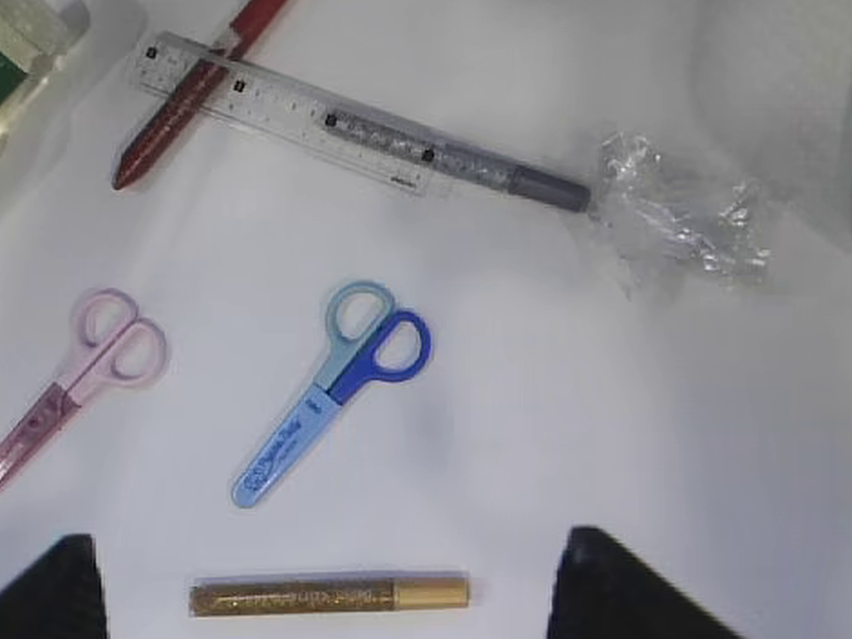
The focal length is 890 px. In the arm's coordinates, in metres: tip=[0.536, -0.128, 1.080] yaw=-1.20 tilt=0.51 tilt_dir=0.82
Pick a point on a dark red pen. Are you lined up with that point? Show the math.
Dark red pen: at (261, 9)
Spot straight below the gripper: (458, 441)
Offset right in the picture ≈ -0.095 m
Offset up in the picture ≈ 0.211 m
Picture right, in the arm's axes = (cos(yaw), sin(yaw)) = (cos(-1.20), sin(-1.20)) = (0.362, -0.932)
Picture up, in the arm's axes = (-sin(yaw), cos(yaw)) = (0.932, 0.362)
Move = offset right × picture right + offset up × picture up = -0.095 × (0.362, -0.932) + 0.211 × (0.932, 0.362) = (0.162, 0.165) m
New position = tip + move = (0.536, -0.128) + (0.162, 0.165) = (0.698, 0.037) m
Distance to move = √(0.162² + 0.165²) = 0.231 m
Lined up (within 0.02 m)? 0.231 ≥ 0.02, so no
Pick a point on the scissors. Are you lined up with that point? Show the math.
Scissors: at (353, 366)
Spot straight below the gripper: (458, 441)
Offset right in the picture ≈ -0.049 m
Offset up in the picture ≈ 0.035 m
Picture right, in the arm's axes = (cos(yaw), sin(yaw)) = (cos(-1.20), sin(-1.20)) = (0.362, -0.932)
Picture up, in the arm's axes = (-sin(yaw), cos(yaw)) = (0.932, 0.362)
Move = offset right × picture right + offset up × picture up = -0.049 × (0.362, -0.932) + 0.035 × (0.932, 0.362) = (0.015, 0.058) m
New position = tip + move = (0.536, -0.128) + (0.015, 0.058) = (0.551, -0.070) m
Distance to move = √(0.015² + 0.058²) = 0.060 m
Lined up (within 0.02 m)? 0.060 ≥ 0.02, so no
